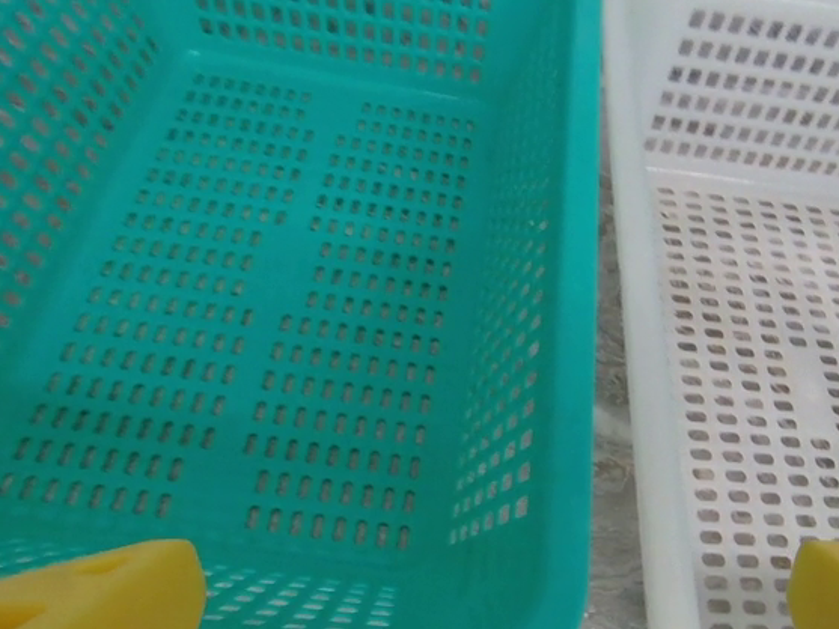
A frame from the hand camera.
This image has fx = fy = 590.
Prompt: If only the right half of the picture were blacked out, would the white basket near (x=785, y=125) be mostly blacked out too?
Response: yes

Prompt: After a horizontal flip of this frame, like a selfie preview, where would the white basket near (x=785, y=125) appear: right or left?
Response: left

